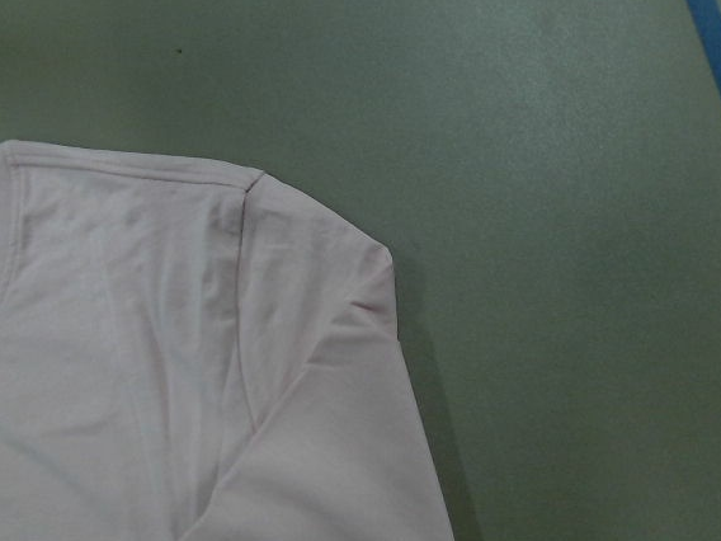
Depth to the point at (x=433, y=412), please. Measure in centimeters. Along the camera's viewing axis, the point at (x=433, y=412) is 22.6 cm out.
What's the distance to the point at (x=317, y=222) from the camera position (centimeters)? In camera coordinates, the point at (x=317, y=222) has a depth of 24.6 cm.
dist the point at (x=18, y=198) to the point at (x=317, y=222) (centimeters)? The distance separating the point at (x=18, y=198) and the point at (x=317, y=222) is roughly 15.3 cm.
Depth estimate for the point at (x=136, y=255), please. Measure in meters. The depth of the point at (x=136, y=255) is 0.265 m.
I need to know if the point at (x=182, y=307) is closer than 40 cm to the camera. Yep.
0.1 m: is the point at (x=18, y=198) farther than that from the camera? Yep.
